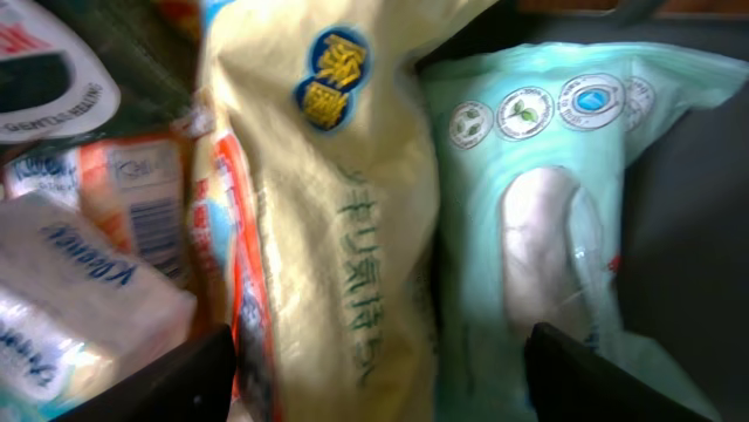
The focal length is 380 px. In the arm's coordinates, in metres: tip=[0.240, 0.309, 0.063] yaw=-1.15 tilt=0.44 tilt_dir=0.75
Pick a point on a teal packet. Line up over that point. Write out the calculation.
Teal packet: pixel (519, 197)
Going straight down, the gripper lands at: (373, 346)
Gap right in the image ≈ 0.037 m
Gap up in the image ≈ 0.038 m
Image right, in the arm's axes = (cos(yaw), sin(yaw)) = (cos(-1.15), sin(-1.15)) = (0.408, -0.913)
Image up, in the arm's axes = (-sin(yaw), cos(yaw)) = (0.913, 0.408)
Move = gap right × image right + gap up × image up = 0.037 × (0.408, -0.913) + 0.038 × (0.913, 0.408) = (0.050, -0.018) m
Goal = tip + move = (0.240, 0.309) + (0.050, -0.018) = (0.290, 0.291) m
Distance to move = √(0.050² + (-0.018)²) = 0.053 m
Lined up already (within 0.02 m)? 0.053 ≥ 0.02, so no
